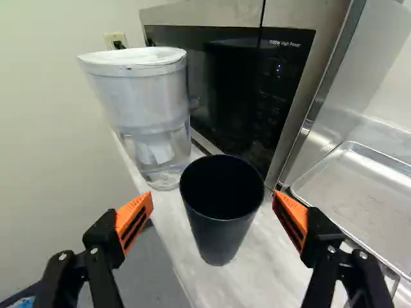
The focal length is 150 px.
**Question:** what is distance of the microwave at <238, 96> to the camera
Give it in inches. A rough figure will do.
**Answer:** 10 inches.

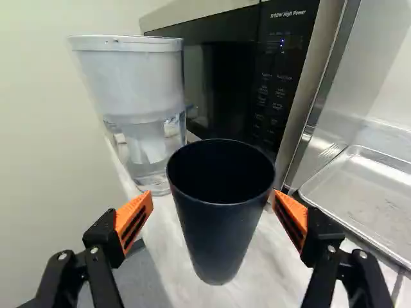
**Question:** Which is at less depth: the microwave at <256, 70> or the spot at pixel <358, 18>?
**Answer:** The spot at pixel <358, 18>.

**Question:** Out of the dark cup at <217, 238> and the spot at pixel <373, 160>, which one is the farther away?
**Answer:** The spot at pixel <373, 160>.

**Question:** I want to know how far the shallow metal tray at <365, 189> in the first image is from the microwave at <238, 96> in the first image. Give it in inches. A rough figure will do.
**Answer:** 15 inches.

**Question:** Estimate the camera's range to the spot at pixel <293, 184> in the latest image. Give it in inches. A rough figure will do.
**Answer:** 10 inches.

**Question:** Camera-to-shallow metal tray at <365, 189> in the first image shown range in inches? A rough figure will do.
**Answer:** 14 inches.

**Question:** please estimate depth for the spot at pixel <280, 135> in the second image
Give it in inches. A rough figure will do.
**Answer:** 8 inches.

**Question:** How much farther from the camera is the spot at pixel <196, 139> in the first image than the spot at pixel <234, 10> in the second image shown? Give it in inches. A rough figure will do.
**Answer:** 10 inches.

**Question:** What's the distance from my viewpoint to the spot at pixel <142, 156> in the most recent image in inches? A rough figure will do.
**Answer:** 10 inches.

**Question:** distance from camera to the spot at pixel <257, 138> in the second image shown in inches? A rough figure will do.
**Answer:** 9 inches.

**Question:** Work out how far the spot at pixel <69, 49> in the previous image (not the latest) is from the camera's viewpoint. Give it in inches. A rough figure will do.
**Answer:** 17 inches.

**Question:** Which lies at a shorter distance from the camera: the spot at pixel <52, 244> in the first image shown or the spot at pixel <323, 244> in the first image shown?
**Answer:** The spot at pixel <323, 244> in the first image shown.

